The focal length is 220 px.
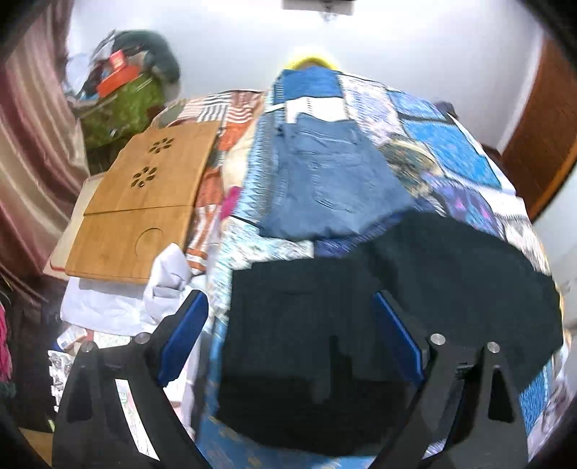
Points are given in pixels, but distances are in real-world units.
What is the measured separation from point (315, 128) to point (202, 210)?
0.967ft

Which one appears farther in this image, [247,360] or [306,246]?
[306,246]

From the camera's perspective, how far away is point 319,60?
1.046 metres

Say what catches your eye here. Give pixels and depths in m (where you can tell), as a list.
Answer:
- blue patchwork quilt [451, 144]: 0.451 m
- wooden door [541, 137]
- wooden lap tray [144, 202]: 0.393 m

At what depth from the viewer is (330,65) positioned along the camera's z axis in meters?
1.075

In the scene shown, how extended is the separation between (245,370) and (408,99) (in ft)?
2.681

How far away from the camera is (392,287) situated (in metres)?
0.193

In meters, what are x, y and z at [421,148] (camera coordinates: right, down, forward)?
(0.278, -0.178, 0.383)

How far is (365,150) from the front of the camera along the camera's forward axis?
409 millimetres

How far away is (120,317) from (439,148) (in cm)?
81.7

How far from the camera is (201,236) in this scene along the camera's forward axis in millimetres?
401

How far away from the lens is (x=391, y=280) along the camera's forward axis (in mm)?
200

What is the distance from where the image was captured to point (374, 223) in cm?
30.1

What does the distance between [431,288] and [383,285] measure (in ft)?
0.168

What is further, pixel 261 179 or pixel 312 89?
pixel 312 89

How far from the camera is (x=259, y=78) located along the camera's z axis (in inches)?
45.56

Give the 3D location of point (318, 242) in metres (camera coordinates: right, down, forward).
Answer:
(0.040, 0.013, 0.304)

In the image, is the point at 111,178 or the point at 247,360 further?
the point at 111,178
